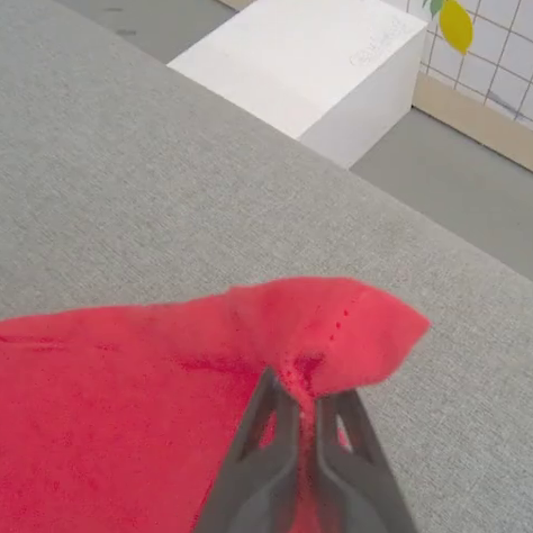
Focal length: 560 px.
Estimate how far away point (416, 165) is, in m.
0.854
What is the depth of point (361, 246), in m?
0.336
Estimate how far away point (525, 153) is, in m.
0.811
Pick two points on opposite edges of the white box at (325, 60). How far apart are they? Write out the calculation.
Physical size: about 29.2 cm
Edge pixels: (240, 11), (409, 109)
Size in the image = sqrt((409 - 240)^2 + (109 - 11)^2) = 195 px
